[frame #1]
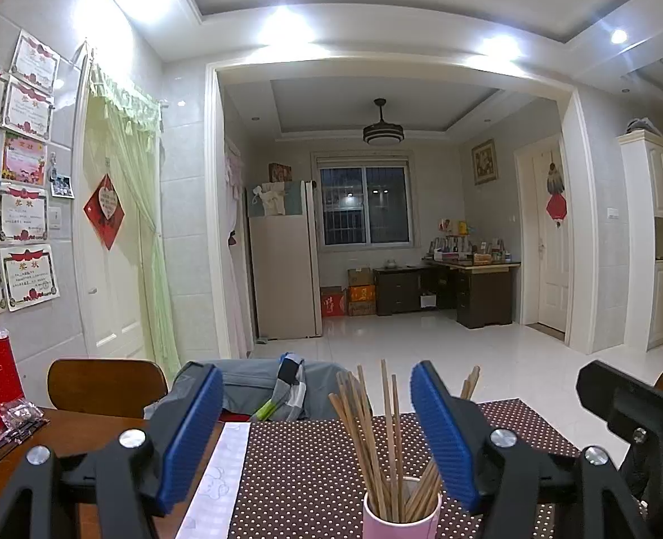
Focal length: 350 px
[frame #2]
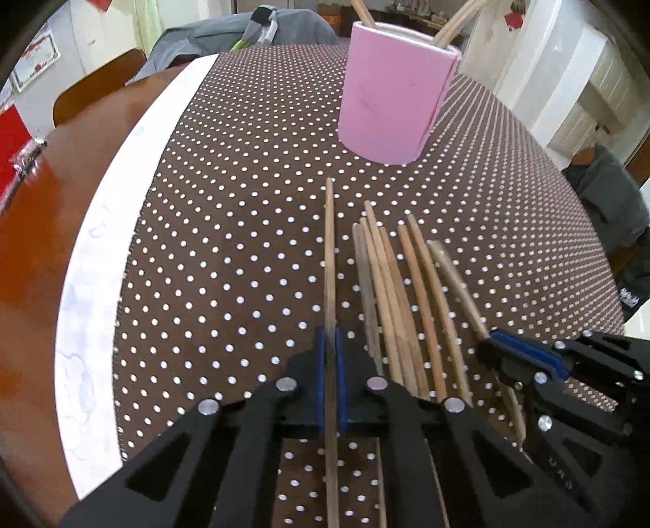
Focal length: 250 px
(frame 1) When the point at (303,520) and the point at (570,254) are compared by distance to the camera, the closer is the point at (303,520).
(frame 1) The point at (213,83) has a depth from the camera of 7 ft.
